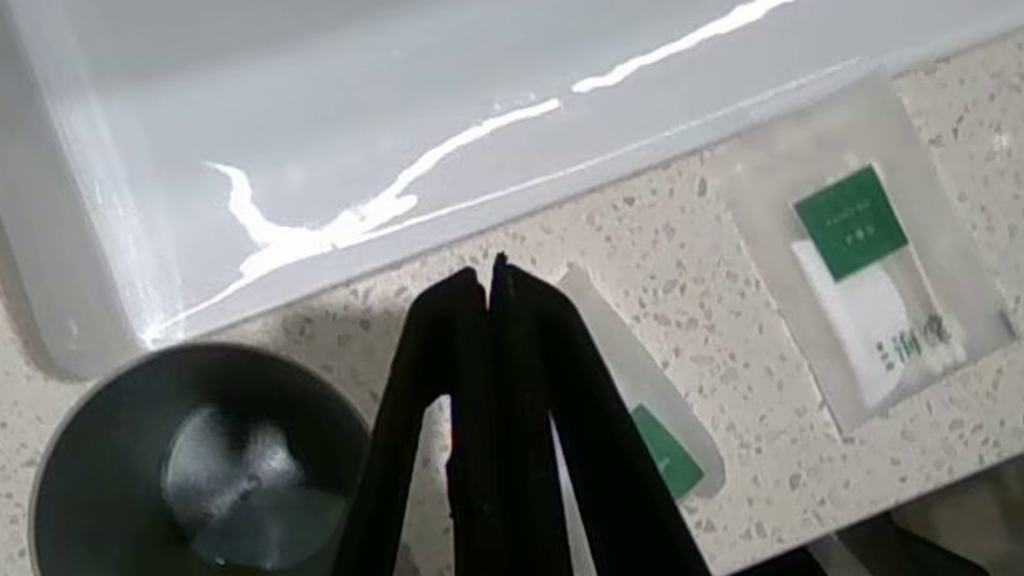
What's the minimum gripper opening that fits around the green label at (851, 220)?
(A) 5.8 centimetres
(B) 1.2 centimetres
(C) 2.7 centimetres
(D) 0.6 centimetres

(C)

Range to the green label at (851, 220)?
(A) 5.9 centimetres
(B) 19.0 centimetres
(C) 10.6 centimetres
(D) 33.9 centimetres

(D)

